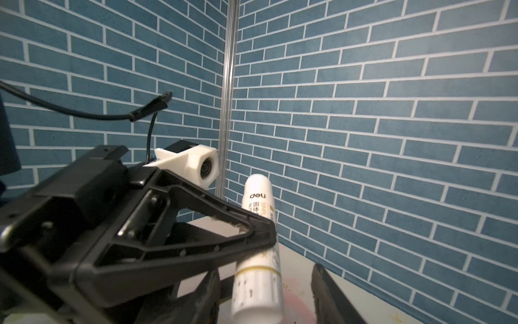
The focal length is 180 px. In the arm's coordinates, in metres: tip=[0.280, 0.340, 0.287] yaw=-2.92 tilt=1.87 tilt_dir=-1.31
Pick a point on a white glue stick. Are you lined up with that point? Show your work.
White glue stick: at (258, 300)
Where the gripper would land if it went straight down: (261, 274)
Error right in the picture ≈ -0.001 m
Error up in the picture ≈ -0.015 m
Picture right, in the arm's axes = (cos(yaw), sin(yaw)) = (cos(-2.92), sin(-2.92)) = (-0.976, -0.220)
Picture up, in the arm's axes = (-sin(yaw), cos(yaw)) = (0.220, -0.976)
Move = error right × picture right + error up × picture up = -0.001 × (-0.976, -0.220) + (-0.015) × (0.220, -0.976) = (-0.002, 0.015) m
Target = tip + move = (0.280, 0.340) + (-0.002, 0.015) = (0.278, 0.355) m
Distance to move = √((-0.002)² + 0.015²) = 0.015 m
Lined up (within 0.02 m)? 0.015 < 0.02, so yes
